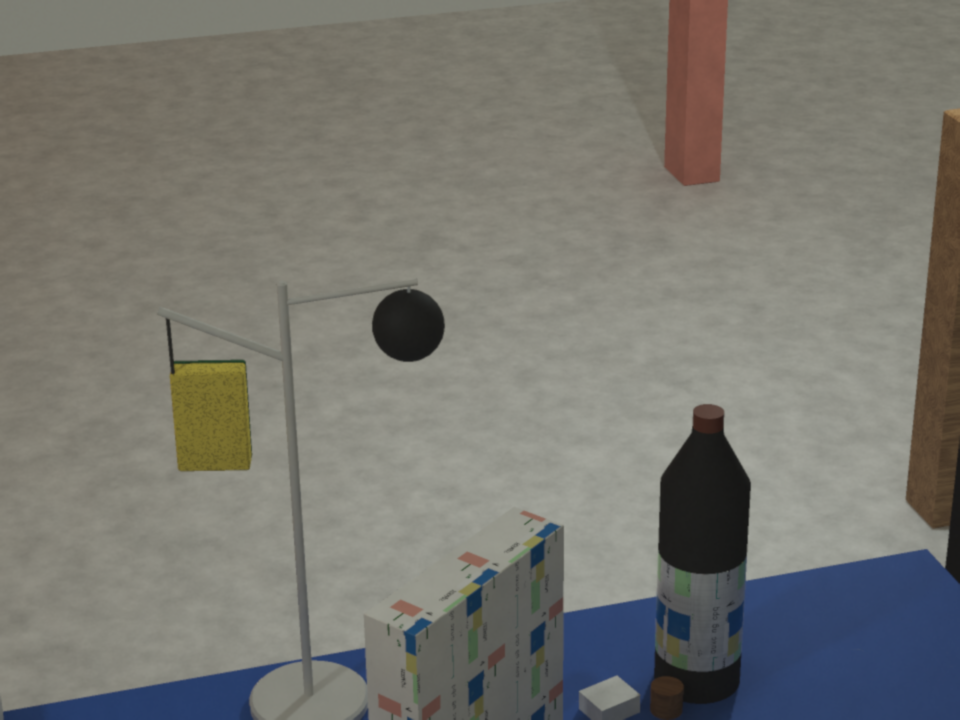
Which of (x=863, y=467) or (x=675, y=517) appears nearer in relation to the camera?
(x=675, y=517)

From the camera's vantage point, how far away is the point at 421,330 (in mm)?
1740

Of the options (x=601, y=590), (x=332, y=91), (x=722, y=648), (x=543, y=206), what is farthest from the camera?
(x=332, y=91)

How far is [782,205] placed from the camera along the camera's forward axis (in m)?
4.729

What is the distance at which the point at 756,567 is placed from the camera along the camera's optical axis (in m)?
3.296

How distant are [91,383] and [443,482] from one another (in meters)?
0.831

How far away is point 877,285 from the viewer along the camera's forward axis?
4307 millimetres

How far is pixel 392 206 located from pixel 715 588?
9.714 feet

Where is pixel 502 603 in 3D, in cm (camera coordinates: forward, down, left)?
(168.0, 21.1, -1.9)

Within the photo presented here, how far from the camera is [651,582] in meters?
3.259

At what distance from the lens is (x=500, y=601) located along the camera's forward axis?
1.677 metres

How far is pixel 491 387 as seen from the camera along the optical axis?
3.897 m

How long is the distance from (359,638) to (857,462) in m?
1.050

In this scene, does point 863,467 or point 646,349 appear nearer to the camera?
point 863,467

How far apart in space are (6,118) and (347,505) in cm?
235.0

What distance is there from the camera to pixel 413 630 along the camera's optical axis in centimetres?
158.8

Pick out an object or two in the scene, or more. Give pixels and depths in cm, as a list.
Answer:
- sponge (211, 415): 180.9 cm
- block (609, 700): 192.7 cm

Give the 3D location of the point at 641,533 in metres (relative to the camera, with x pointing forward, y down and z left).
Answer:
(3.398, 0.304, -0.283)
